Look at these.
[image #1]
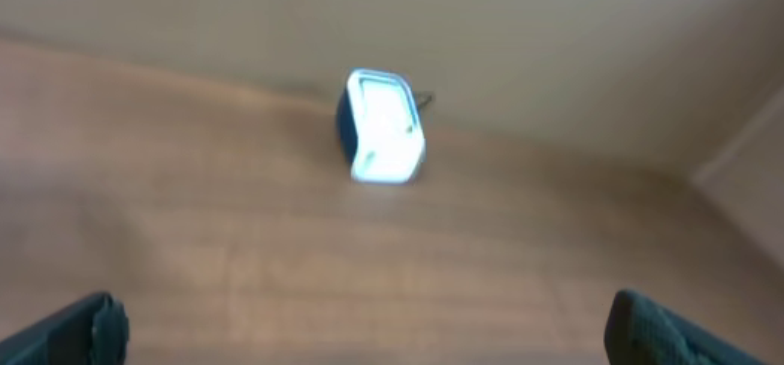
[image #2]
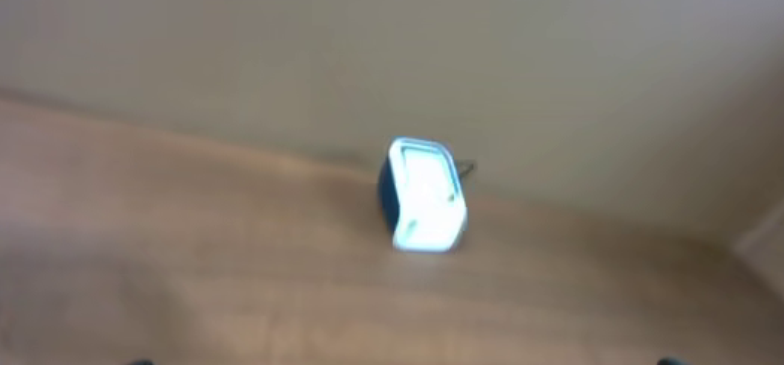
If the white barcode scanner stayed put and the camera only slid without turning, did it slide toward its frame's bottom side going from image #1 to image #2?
no

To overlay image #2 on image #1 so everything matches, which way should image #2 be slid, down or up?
up

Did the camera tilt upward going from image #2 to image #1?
no

